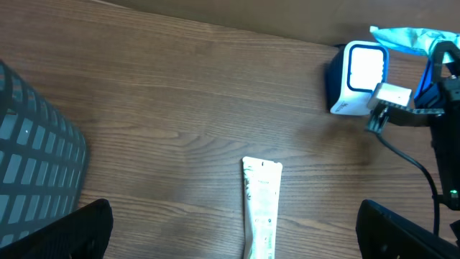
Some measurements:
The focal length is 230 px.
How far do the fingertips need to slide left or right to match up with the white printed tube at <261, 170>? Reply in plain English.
It comes to 5.4 cm right.
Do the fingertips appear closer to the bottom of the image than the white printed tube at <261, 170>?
Yes.
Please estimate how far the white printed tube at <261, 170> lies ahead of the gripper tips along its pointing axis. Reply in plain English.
27.6 cm.
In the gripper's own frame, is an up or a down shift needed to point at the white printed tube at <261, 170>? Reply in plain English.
The gripper should go down.
